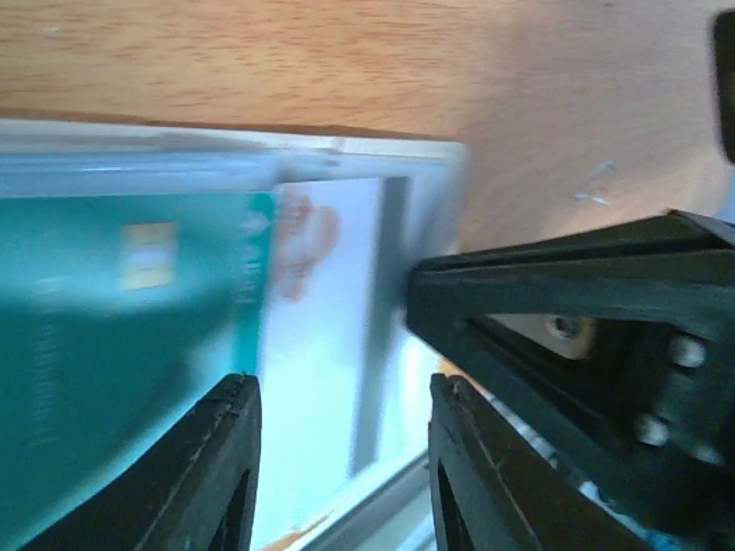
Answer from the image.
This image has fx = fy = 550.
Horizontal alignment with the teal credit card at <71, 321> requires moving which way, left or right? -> left
